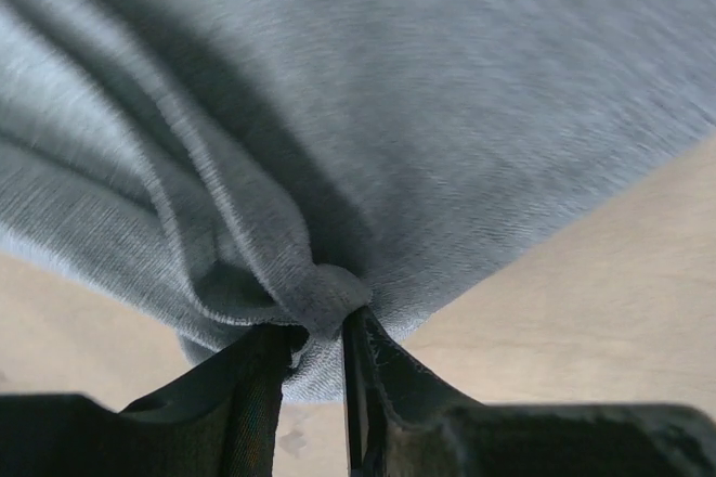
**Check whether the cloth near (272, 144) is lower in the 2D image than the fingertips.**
no

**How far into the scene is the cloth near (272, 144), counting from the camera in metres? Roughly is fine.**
0.11 m

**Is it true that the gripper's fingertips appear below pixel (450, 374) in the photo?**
no

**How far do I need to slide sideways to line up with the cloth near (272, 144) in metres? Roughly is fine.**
left by 0.01 m

